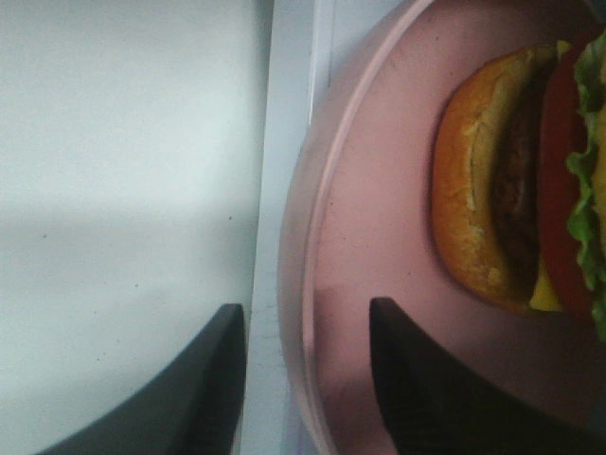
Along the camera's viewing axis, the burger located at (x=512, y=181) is 17.0 centimetres out.
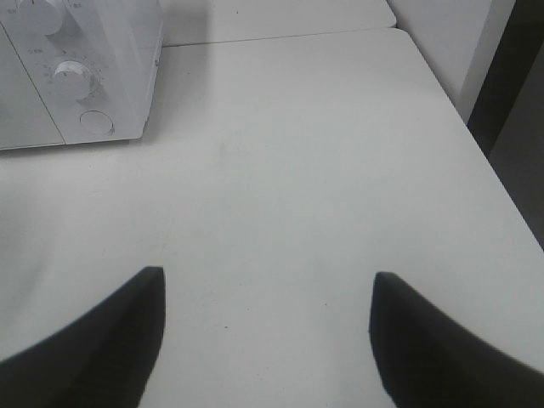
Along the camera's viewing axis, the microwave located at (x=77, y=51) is 42.8 centimetres out.
